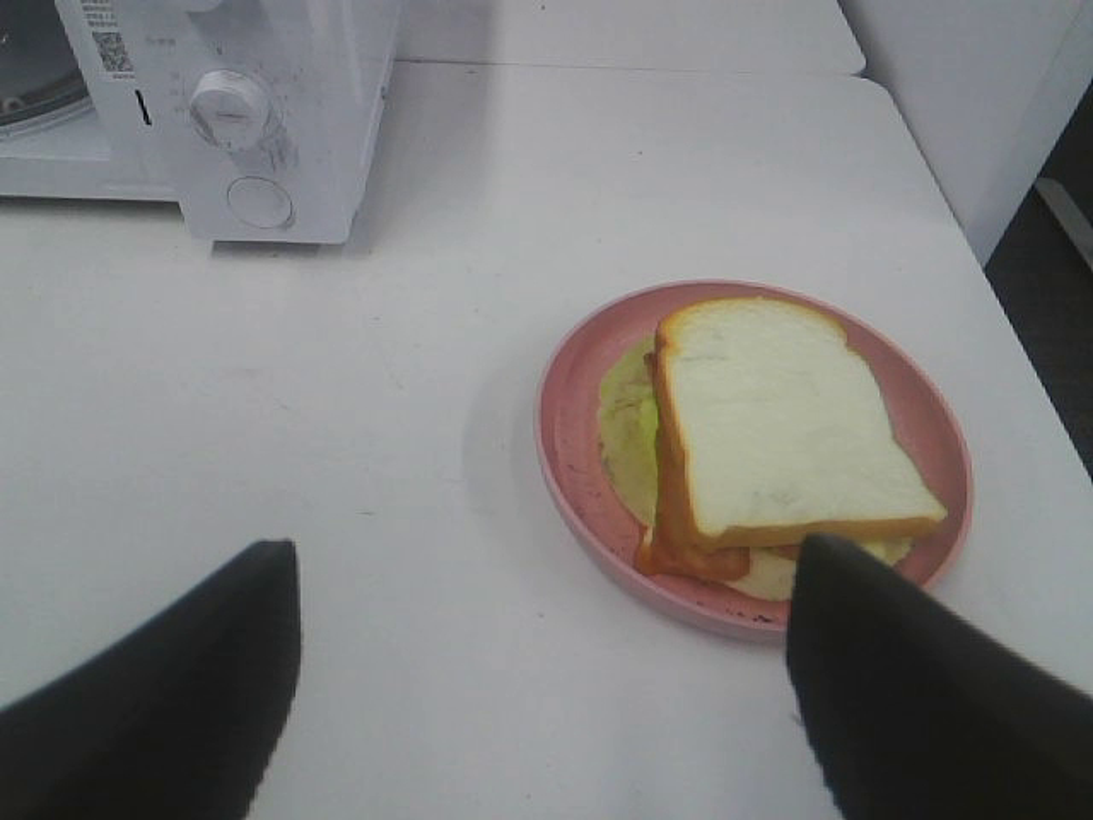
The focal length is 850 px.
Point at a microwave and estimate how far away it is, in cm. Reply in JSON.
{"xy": [229, 110], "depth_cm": 42.8}
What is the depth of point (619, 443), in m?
0.41
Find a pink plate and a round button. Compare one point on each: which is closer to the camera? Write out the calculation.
Pink plate: at (567, 431), depth ≈ 43.2 cm
Round button: at (260, 200), depth ≈ 49.0 cm
Comparison: 43.2 < 49.0
Closer to the camera: pink plate
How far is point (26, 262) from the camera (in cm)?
51.7
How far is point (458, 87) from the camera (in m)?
0.67
